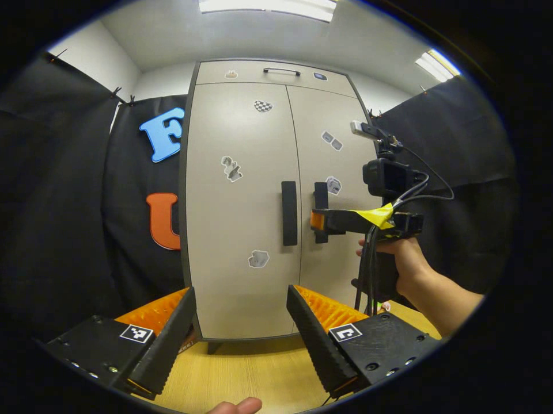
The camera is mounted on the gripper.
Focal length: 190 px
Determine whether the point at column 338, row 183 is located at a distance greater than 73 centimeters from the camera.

No.

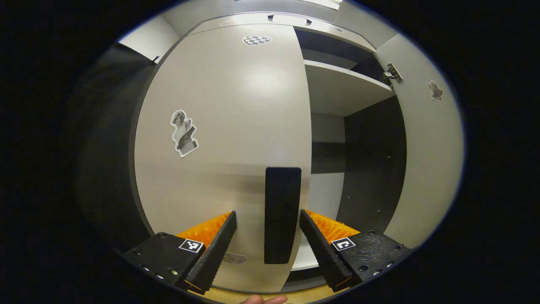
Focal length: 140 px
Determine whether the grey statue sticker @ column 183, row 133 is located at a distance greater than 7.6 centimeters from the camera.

Yes.

